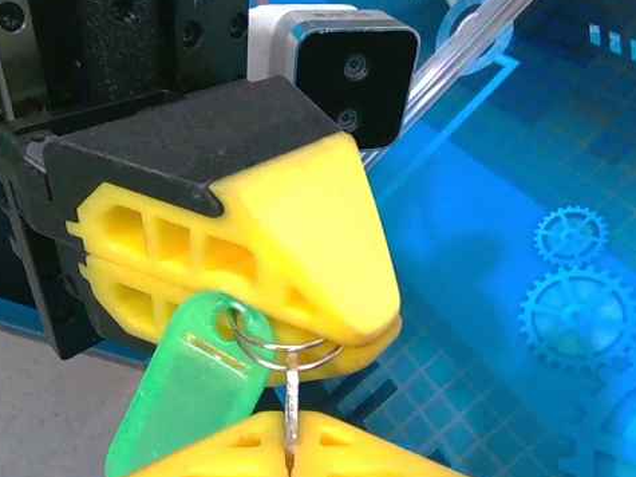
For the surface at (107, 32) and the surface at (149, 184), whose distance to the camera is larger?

the surface at (107, 32)

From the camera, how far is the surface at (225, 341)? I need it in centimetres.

9.8 centimetres

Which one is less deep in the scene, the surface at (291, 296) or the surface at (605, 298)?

the surface at (291, 296)

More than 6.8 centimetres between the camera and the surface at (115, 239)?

yes

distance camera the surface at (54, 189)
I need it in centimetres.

9.8 centimetres

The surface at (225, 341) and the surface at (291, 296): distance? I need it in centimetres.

1.7 centimetres

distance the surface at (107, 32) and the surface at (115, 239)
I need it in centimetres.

4.8 centimetres

